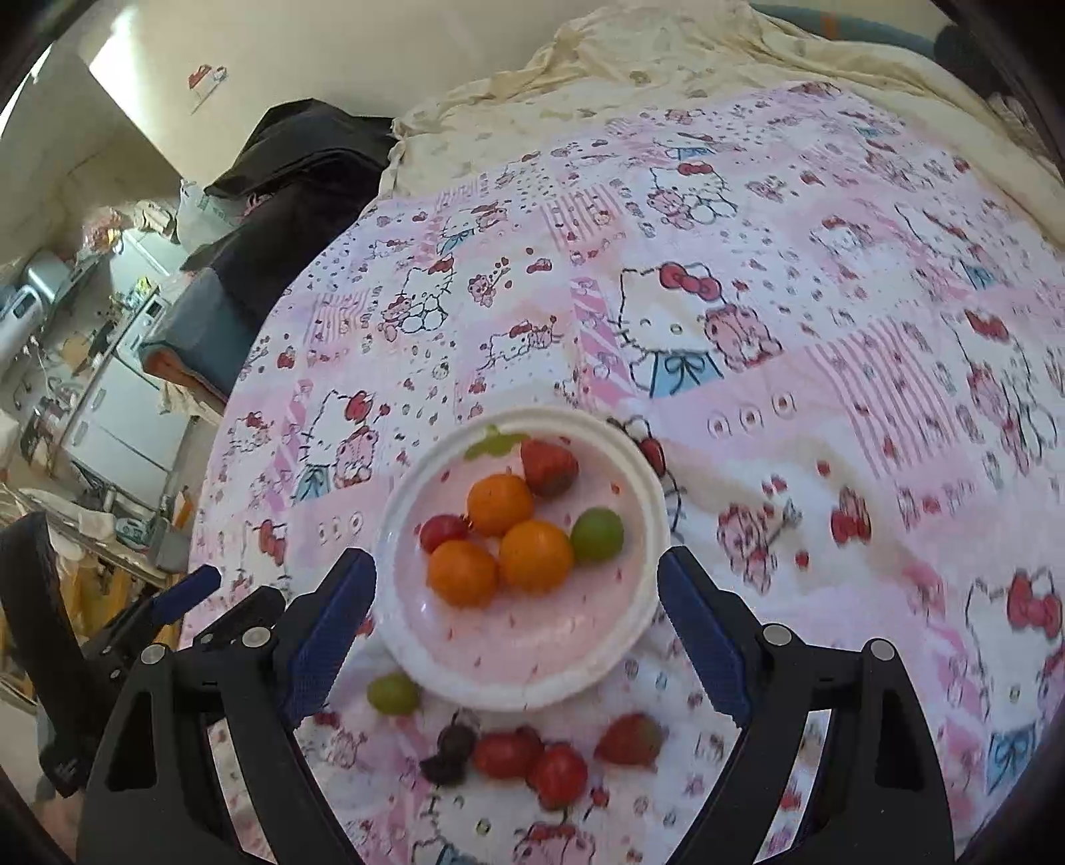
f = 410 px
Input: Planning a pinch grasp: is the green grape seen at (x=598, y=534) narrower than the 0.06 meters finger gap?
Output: yes
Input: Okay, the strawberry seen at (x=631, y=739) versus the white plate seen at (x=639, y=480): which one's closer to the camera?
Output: the strawberry
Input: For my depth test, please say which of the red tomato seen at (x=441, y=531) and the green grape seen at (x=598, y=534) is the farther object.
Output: the red tomato
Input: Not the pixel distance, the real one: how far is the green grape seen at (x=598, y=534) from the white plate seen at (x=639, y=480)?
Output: 4.0 centimeters
